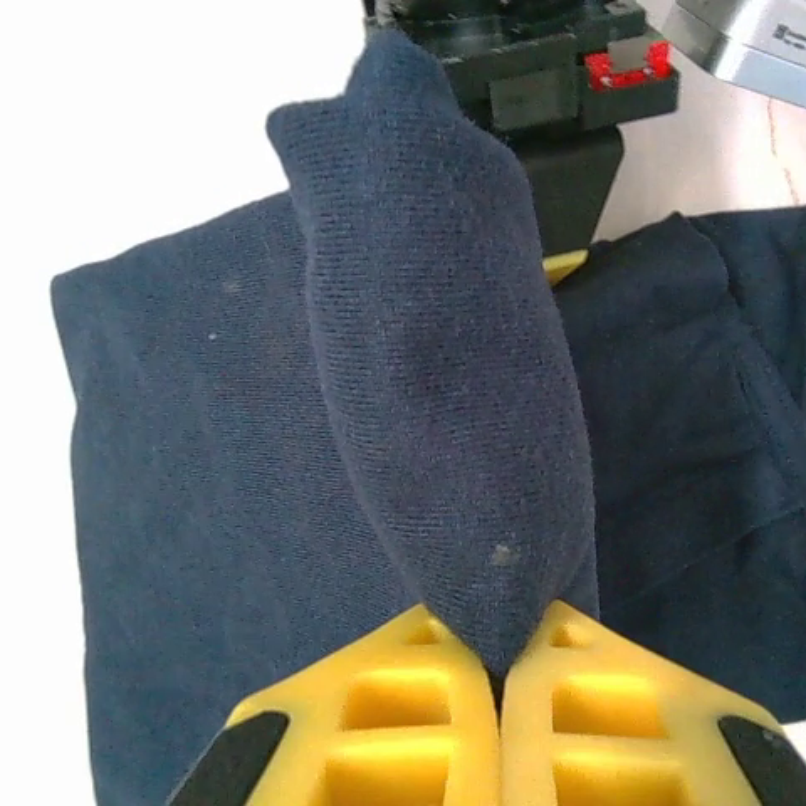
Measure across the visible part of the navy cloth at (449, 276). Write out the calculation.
Real span ≈ 6.8 cm
Edge pixels: (420, 51), (501, 670)
Span in pixels = sqrt((501 - 420)^2 + (670 - 51)^2) = 624 px
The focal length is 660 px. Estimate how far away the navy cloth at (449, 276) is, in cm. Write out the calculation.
Depth = focal length * real span / span in pixels = 660 * 6.8 / 624 = 7.2 cm
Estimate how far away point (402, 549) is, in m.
0.076
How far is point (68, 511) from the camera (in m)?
0.221
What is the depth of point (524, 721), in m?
0.062
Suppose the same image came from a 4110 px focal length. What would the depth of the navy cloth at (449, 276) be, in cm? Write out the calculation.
Depth = focal length * real span / span in pixels = 4110 * 6.8 / 624 = 44.8 cm
